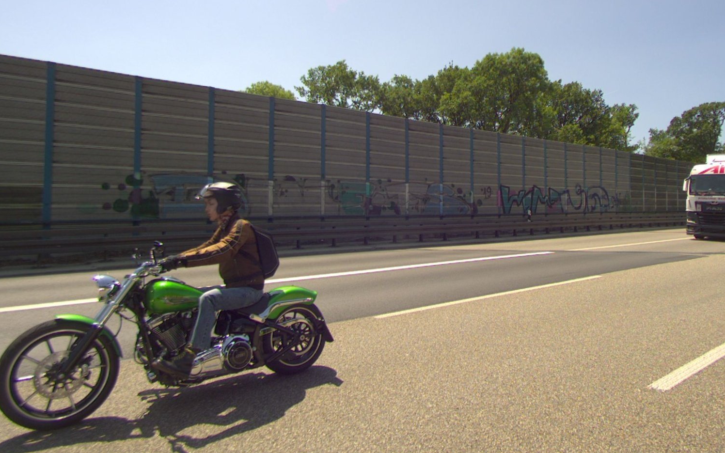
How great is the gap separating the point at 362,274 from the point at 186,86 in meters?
8.40

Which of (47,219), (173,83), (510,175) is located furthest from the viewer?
(510,175)

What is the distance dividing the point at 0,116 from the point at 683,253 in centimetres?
1903

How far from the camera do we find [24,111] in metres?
12.3

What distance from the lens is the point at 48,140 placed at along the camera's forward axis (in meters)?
12.6

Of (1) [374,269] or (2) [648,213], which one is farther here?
(2) [648,213]

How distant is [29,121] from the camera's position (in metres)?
12.4

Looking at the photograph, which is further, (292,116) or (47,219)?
(292,116)

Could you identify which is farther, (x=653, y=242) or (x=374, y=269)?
(x=653, y=242)

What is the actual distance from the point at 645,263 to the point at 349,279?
7719 millimetres

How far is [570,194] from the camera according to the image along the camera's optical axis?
87.9ft

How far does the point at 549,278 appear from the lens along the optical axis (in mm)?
9464

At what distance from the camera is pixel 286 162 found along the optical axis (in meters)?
16.5

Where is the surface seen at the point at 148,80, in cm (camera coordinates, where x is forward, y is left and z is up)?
(1398, 607, 401)

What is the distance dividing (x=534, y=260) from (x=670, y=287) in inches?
178

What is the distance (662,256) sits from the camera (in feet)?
44.3

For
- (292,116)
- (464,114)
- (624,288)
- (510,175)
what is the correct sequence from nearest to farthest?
(624,288)
(292,116)
(510,175)
(464,114)

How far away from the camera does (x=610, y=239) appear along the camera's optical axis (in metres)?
20.7

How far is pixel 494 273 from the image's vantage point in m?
10.4

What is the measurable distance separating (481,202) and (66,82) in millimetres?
16537

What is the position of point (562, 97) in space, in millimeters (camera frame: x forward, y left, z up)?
(68149, -29487, 18242)

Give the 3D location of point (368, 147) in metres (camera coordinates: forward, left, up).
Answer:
(18.56, -0.26, 2.96)

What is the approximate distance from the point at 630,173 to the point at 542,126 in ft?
98.6
